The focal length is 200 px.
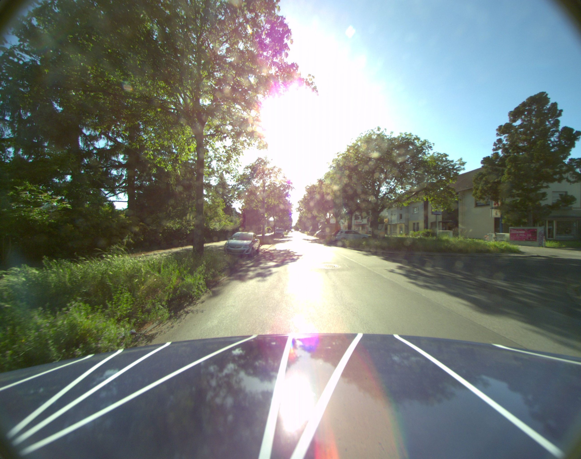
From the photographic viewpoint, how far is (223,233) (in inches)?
1056

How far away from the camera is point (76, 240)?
865 cm

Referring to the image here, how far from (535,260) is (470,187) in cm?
1839

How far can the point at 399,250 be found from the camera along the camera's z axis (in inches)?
576

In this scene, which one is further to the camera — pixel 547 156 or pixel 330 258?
pixel 547 156

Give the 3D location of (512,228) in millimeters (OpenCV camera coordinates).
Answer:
(19720, -328, 18259)

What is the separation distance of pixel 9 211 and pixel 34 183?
12.8 ft

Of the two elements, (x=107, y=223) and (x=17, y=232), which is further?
(x=107, y=223)

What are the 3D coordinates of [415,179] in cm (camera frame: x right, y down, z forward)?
(912, -383, 1502)

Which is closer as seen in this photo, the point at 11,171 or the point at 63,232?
the point at 11,171

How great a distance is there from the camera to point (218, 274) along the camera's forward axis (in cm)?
631

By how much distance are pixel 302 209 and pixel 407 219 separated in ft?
66.8

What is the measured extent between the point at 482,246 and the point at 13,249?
2308 cm

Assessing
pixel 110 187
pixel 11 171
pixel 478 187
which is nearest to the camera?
pixel 11 171

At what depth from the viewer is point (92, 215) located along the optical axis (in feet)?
30.1

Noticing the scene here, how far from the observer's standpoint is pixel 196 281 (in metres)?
4.99

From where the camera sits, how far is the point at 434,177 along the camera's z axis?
16473 mm

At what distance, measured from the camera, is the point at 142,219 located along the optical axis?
1673cm

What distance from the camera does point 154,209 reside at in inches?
703

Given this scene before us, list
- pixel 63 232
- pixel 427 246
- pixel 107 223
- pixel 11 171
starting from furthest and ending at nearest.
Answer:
pixel 427 246 → pixel 107 223 → pixel 63 232 → pixel 11 171

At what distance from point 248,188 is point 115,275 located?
19.3 m

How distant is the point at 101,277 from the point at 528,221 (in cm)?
2931

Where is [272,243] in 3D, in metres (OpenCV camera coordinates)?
(-2.29, 1.36, 24.40)
